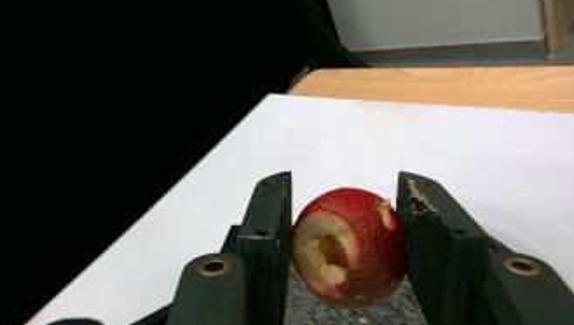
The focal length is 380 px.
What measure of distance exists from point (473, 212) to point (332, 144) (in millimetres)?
187

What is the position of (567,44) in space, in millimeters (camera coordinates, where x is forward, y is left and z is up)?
(1114, -870, 366)

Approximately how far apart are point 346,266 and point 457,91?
38.5cm

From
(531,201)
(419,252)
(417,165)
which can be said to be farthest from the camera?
(417,165)

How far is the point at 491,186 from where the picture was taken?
28.4 centimetres

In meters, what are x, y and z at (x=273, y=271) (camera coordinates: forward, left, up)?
(0.073, 0.003, -0.021)

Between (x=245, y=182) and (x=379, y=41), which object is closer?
(x=245, y=182)

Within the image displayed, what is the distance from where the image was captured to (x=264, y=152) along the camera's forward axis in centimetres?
48.9

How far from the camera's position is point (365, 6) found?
135.9 centimetres

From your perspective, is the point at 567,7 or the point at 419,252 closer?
the point at 419,252

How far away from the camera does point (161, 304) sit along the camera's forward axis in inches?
14.87

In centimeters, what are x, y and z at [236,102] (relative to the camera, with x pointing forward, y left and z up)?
(111.8, 14.4, 17.4)

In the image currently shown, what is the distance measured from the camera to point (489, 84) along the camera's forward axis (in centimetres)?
39.2

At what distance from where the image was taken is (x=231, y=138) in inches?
22.06

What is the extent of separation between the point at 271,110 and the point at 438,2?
95.2 cm

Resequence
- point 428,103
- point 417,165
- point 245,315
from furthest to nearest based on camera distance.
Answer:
point 428,103 → point 417,165 → point 245,315

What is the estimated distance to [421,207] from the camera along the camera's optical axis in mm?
83

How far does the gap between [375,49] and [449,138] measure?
1200mm

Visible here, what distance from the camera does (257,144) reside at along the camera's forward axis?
51.3cm

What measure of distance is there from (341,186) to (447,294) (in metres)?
0.308

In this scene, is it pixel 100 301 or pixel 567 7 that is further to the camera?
pixel 567 7

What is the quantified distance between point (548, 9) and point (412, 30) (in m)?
0.415

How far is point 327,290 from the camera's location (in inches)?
3.39
